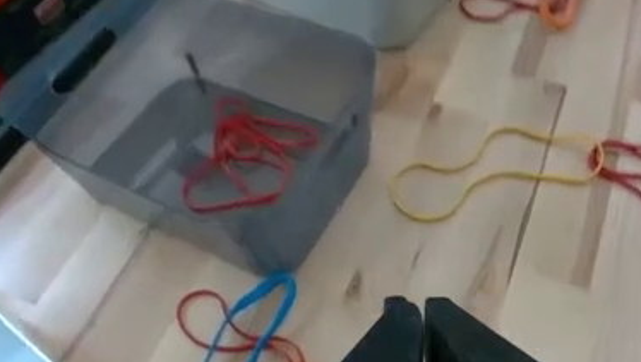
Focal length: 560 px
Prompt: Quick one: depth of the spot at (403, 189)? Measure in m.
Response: About 0.360 m from the camera.

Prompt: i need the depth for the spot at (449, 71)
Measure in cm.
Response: Close to 41.7 cm.

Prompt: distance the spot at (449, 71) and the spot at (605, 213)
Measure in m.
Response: 0.157 m

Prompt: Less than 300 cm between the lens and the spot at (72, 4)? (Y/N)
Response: Y

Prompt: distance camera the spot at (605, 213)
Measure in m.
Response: Roughly 0.326 m.

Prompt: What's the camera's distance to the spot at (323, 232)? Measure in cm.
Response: 34.7 cm, roughly.

